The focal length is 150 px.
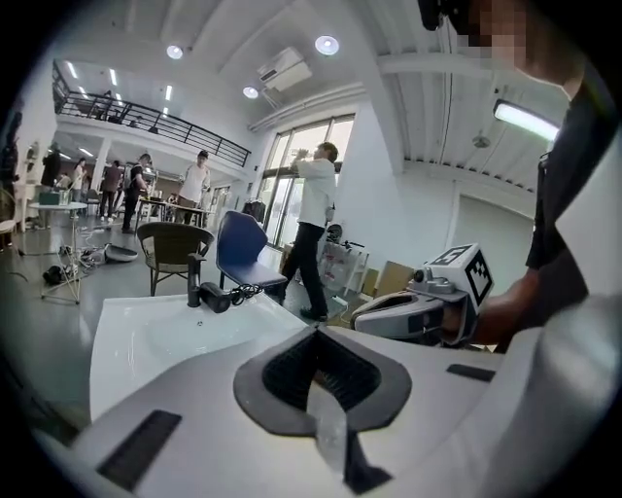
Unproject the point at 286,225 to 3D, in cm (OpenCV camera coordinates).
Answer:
(-79.9, -73.3, 431.9)

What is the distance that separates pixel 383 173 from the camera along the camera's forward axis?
2.52m

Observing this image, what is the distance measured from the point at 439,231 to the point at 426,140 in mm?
1441

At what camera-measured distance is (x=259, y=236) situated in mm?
1203

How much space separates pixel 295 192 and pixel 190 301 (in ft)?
14.00

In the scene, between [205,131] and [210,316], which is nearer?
[210,316]

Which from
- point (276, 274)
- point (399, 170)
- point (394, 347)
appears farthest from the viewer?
point (399, 170)

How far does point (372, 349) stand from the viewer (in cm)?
6.9

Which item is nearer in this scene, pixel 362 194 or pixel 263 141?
pixel 362 194

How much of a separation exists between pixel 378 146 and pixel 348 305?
314.8 centimetres

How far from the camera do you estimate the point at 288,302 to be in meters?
1.58

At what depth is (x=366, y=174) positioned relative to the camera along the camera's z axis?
2709 mm

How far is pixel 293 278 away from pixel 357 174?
2.45m

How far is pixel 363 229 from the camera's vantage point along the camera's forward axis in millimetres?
2715

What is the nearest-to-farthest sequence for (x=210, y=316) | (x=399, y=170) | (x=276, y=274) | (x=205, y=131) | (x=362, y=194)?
1. (x=210, y=316)
2. (x=276, y=274)
3. (x=399, y=170)
4. (x=362, y=194)
5. (x=205, y=131)

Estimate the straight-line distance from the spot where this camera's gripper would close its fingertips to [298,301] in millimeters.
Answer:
1692

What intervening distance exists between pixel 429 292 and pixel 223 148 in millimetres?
6940

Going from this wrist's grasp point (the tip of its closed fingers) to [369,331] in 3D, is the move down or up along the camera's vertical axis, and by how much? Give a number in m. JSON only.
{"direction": "down", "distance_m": 0.037}

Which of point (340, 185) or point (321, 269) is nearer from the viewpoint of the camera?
point (321, 269)

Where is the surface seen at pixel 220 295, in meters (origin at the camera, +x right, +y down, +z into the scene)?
(-0.301, 0.148, 0.419)

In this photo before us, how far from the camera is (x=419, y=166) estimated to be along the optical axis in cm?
212.1

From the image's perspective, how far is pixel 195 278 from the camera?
0.36 metres

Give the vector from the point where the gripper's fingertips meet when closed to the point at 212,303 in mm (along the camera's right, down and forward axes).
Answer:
(-327, 120, 288)

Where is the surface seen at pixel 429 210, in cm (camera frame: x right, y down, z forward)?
(197.0, -66.3, 206.7)

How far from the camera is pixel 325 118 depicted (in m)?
3.73

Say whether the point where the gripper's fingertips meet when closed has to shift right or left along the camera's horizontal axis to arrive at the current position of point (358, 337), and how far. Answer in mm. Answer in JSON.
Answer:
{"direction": "right", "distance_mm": 23}

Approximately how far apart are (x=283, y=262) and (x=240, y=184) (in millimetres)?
4616
